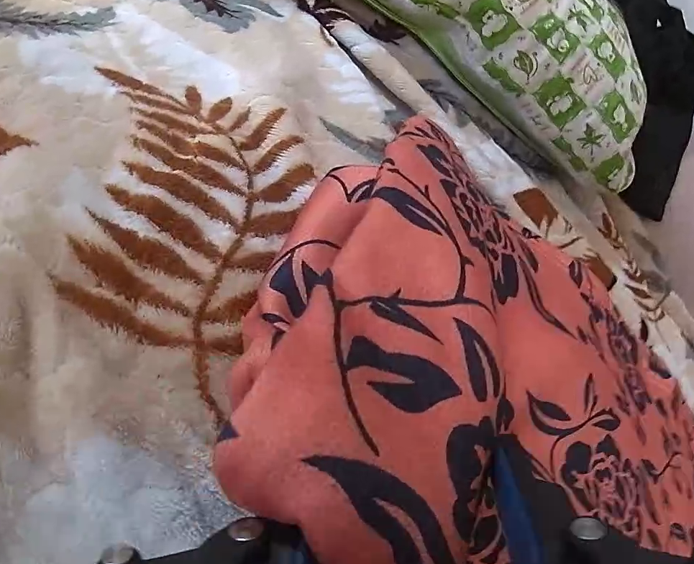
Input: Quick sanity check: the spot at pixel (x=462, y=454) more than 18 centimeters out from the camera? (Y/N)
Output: N
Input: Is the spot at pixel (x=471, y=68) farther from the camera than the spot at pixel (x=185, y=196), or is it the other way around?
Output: spot at pixel (x=471, y=68)
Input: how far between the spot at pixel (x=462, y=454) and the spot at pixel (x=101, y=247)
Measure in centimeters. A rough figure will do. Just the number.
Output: 13
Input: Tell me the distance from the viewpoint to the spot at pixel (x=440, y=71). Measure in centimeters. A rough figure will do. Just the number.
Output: 38
